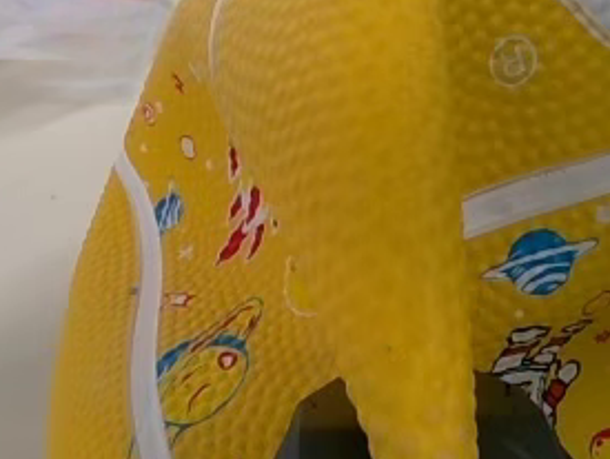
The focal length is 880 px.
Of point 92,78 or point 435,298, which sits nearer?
point 435,298

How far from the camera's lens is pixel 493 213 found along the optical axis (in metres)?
0.100

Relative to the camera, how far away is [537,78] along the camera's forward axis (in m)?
0.098

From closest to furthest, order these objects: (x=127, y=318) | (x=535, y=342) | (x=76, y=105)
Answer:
(x=535, y=342), (x=127, y=318), (x=76, y=105)

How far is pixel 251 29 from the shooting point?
8.6cm

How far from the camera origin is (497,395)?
8.4 cm

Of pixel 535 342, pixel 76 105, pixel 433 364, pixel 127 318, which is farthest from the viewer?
pixel 76 105

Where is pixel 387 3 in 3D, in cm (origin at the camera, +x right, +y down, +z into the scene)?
(0.7, -1.9, 7.5)

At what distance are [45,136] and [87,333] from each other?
22.2 cm

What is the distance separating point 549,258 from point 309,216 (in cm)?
4.5

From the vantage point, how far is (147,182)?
141mm

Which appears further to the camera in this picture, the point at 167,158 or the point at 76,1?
the point at 76,1

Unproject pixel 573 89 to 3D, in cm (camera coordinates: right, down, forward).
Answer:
(3.0, -1.6, 10.0)

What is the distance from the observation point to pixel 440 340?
0.219ft

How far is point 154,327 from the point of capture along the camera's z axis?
5.04 inches

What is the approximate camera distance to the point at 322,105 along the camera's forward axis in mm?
74

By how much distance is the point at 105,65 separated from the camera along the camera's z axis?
37.4 centimetres

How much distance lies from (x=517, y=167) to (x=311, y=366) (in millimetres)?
33

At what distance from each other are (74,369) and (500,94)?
0.082 meters

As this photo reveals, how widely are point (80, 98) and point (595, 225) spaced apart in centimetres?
29.0

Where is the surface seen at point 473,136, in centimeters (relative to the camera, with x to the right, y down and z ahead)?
(1.8, -1.0, 9.5)

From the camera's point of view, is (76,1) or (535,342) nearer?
(535,342)
